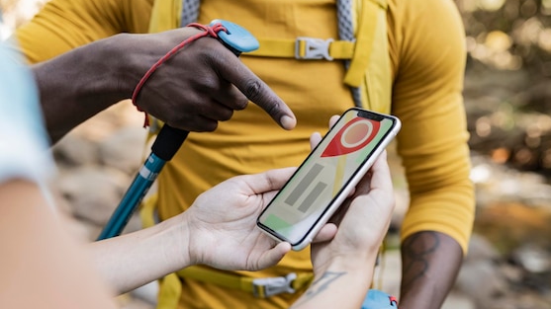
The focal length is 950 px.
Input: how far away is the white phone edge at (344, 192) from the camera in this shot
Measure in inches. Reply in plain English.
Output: The camera sees the white phone edge at (344, 192) at a depth of 30.4in.
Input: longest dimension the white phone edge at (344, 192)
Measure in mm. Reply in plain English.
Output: The real-world length of the white phone edge at (344, 192) comes to approximately 136mm.
